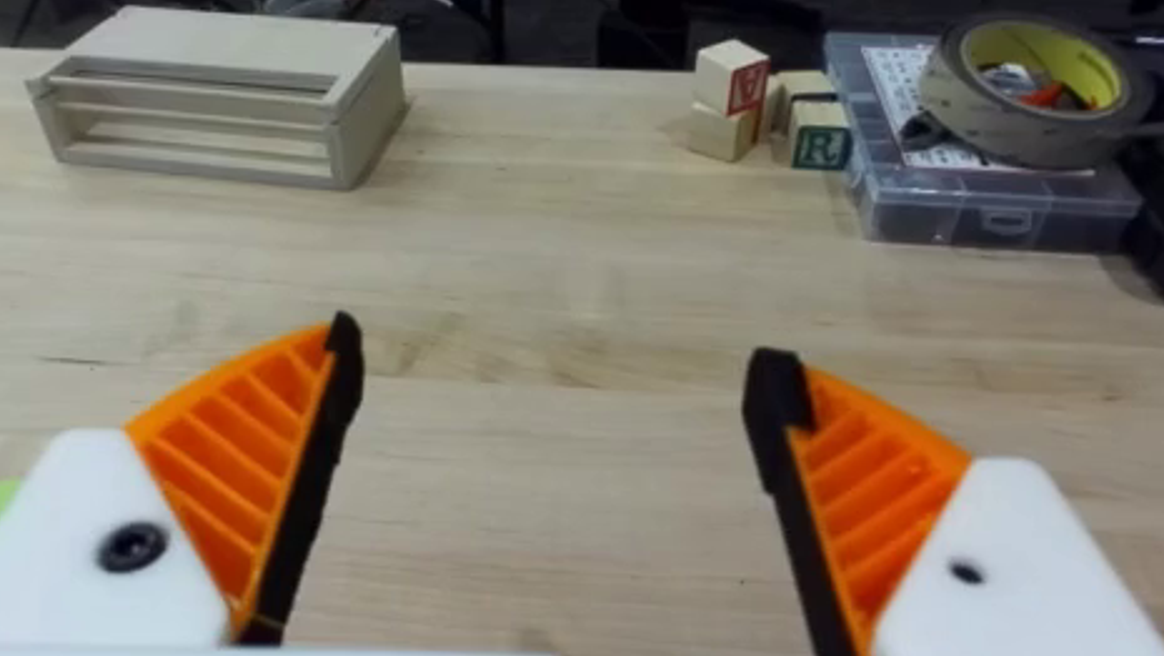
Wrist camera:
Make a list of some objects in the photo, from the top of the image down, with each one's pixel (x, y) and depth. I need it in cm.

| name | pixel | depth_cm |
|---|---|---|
| wooden letter block | [729, 76] | 50.9 |
| wooden letter block | [799, 83] | 55.8 |
| tape roll | [1117, 96] | 47.2 |
| wooden box | [316, 103] | 50.5 |
| wooden letter block | [777, 103] | 55.6 |
| wooden letter block | [712, 133] | 53.8 |
| wooden letter block | [819, 133] | 52.2 |
| clear plastic organizer case | [902, 199] | 46.3 |

